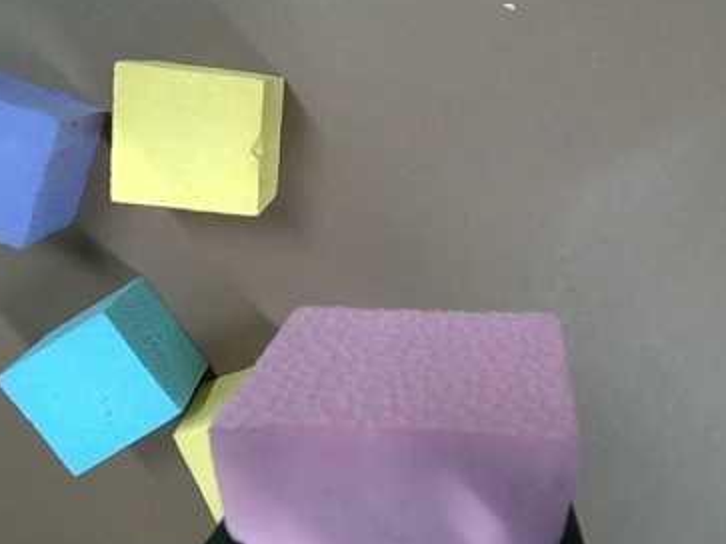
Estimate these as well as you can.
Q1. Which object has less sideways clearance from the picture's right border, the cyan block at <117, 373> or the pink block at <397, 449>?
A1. the pink block

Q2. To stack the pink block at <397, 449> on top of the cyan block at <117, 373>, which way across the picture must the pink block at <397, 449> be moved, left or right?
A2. left

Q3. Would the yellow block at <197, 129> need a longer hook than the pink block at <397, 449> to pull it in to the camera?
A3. yes

